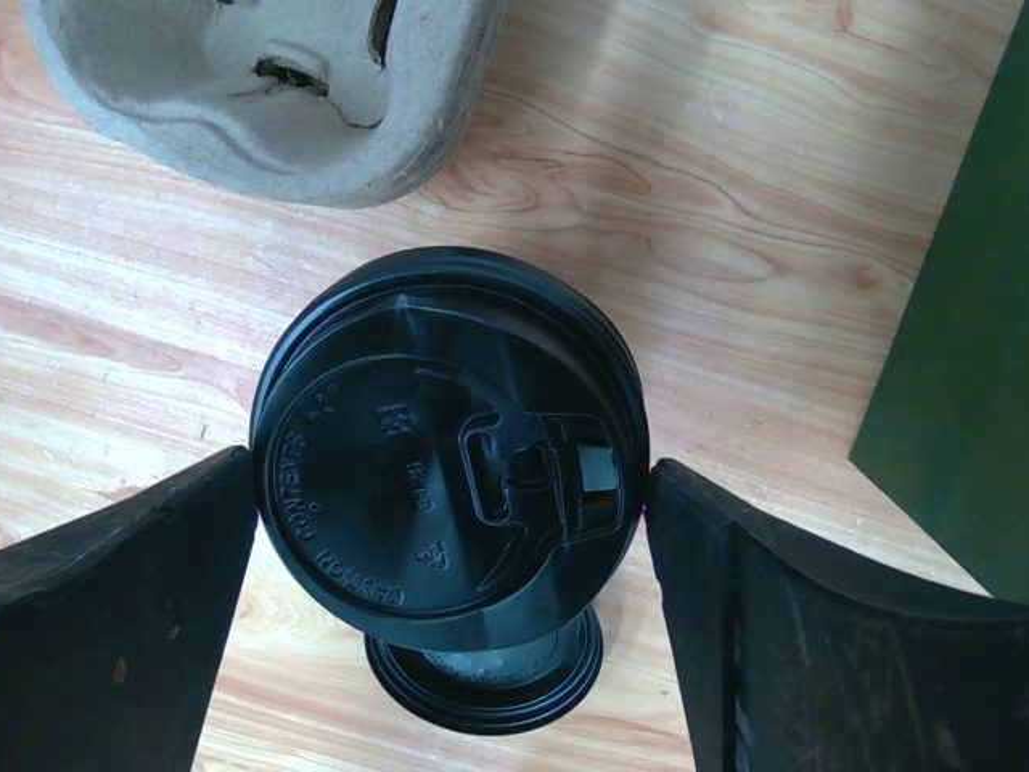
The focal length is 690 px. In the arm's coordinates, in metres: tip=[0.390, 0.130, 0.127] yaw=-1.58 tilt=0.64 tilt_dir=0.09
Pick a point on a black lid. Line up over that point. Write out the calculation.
Black lid: at (452, 435)
Where the gripper would land: (449, 465)
Offset right in the image ~ 0.002 m
Offset up in the image ~ 0.011 m
Image right, in the arm's axes = (cos(yaw), sin(yaw)) = (cos(-1.58), sin(-1.58)) = (-0.009, -1.000)
Image up, in the arm's axes = (-sin(yaw), cos(yaw)) = (1.000, -0.009)
Move = offset right * image right + offset up * image up = 0.002 * (-0.009, -1.000) + 0.011 * (1.000, -0.009) = (0.011, -0.002) m
Target = tip + move = (0.390, 0.130) + (0.011, -0.002) = (0.401, 0.128) m
Length of the move = sqrt(0.011**2 + (-0.002)**2) = 0.011 m
Lined up before the move (within 0.02 m)? 0.011 < 0.02, so yes
